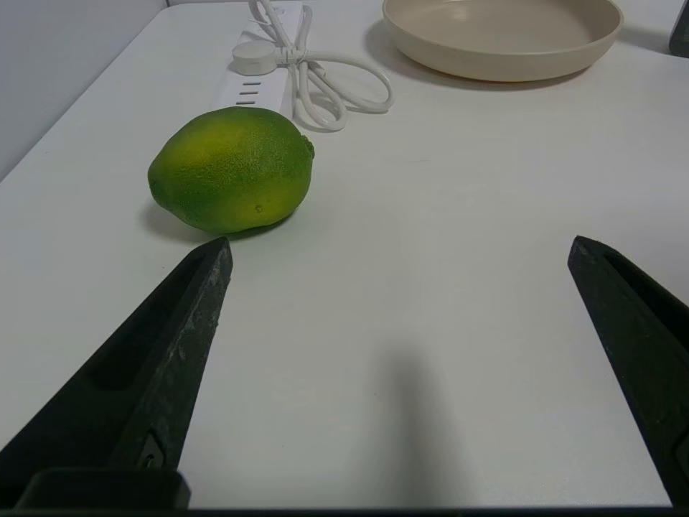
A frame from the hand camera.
The depth of the point at (x=64, y=473) is 5.9 cm.
The point at (x=369, y=151) is at a depth of 32.2 cm.
In the comparison between the point at (x=604, y=406) and the point at (x=91, y=310), the closer to the camera is the point at (x=604, y=406).
